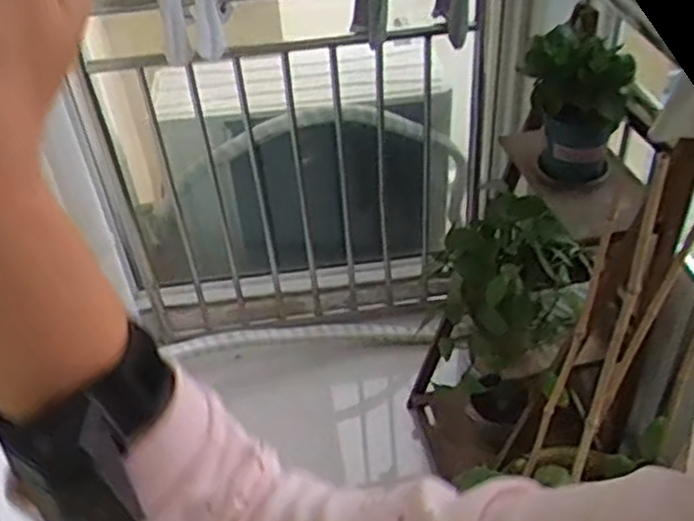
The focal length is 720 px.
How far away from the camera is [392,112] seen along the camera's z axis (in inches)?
79.12

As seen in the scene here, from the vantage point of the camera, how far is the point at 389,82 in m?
1.98

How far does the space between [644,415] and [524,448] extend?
0.37m

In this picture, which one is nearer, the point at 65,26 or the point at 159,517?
the point at 65,26

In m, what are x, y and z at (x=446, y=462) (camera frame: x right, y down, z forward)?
(0.278, 0.566, 2.023)

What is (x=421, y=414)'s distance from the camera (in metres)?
1.96

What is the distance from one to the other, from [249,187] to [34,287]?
172.0cm

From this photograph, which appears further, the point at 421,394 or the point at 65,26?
the point at 421,394

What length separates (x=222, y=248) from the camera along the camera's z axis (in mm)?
2055

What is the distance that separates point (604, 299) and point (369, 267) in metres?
0.96

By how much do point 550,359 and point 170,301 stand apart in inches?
46.68

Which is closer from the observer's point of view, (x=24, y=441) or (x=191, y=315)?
(x=24, y=441)

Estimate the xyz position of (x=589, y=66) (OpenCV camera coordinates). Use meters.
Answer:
(0.391, -0.311, 1.158)

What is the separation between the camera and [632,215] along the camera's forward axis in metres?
1.24

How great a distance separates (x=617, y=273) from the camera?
4.204 feet

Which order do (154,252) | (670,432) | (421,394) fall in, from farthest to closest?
(154,252) → (421,394) → (670,432)

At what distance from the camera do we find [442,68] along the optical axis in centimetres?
184.9

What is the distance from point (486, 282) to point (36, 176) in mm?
1253

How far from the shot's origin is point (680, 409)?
113.7 centimetres

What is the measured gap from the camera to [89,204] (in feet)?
6.17

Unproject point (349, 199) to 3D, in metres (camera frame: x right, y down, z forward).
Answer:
(0.007, -0.172, 2.040)

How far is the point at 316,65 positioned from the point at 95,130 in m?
0.56

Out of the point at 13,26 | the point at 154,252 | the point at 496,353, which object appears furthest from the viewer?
the point at 154,252
